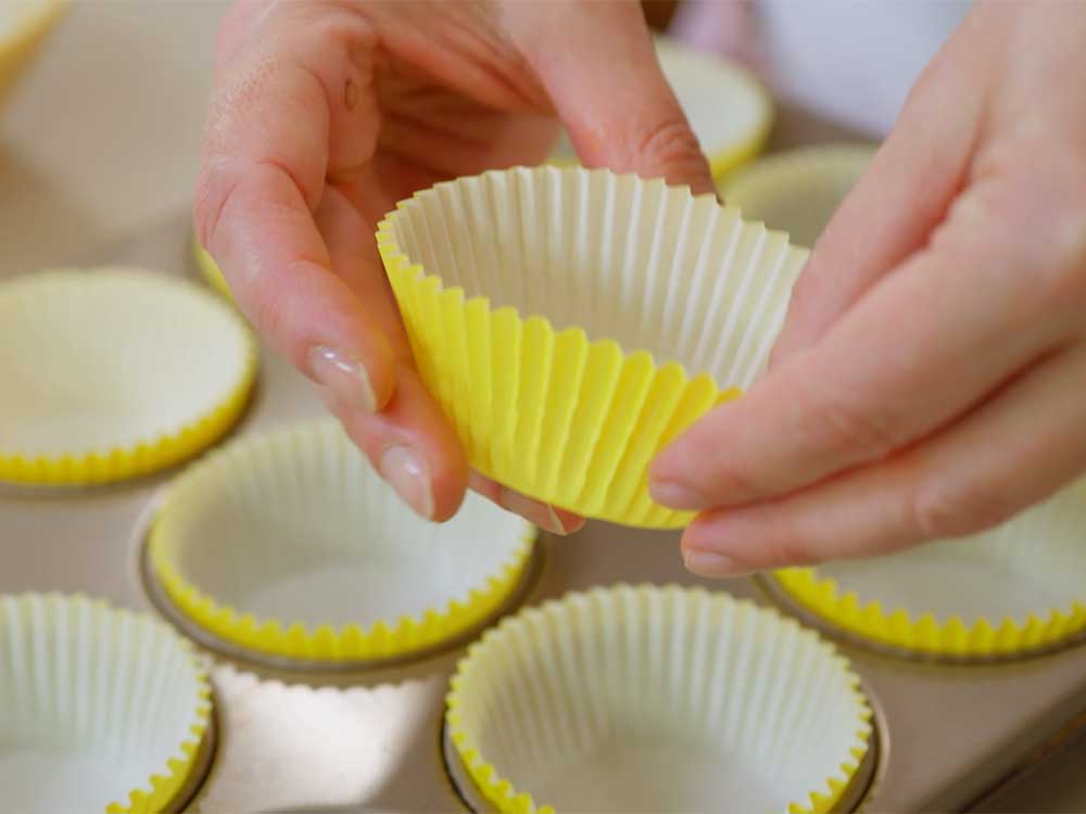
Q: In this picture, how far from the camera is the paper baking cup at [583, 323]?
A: About 338mm
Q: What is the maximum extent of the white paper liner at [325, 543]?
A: About 69mm
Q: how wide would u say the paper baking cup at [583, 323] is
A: About 58mm
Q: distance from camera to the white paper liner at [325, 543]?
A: About 411mm
